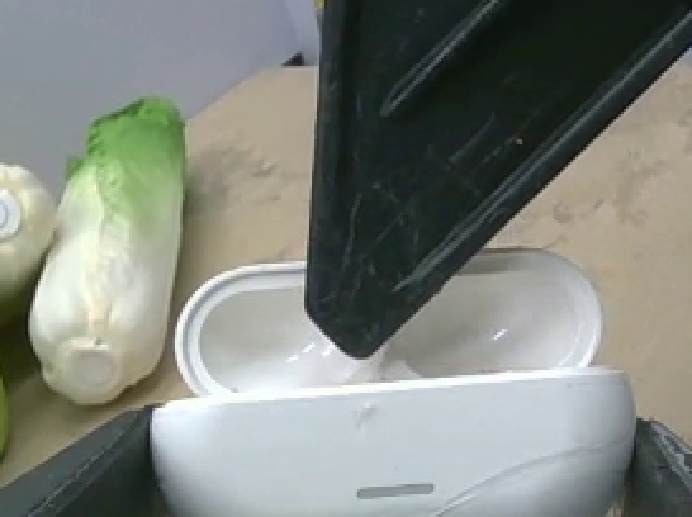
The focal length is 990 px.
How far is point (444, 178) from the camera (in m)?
0.146
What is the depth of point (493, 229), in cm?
14.7
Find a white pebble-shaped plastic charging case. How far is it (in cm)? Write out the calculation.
Pixel: (467, 452)
Edges: (152, 433), (632, 401)
Size in the image = √((632 − 152)² + (433 − 401)²) = 481 px
Actual size ≈ 6.4 cm
Depth = focal length × actual size ÷ size in the image = 990 × 6.4 ÷ 481 = 13.2 cm
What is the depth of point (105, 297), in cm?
51.5
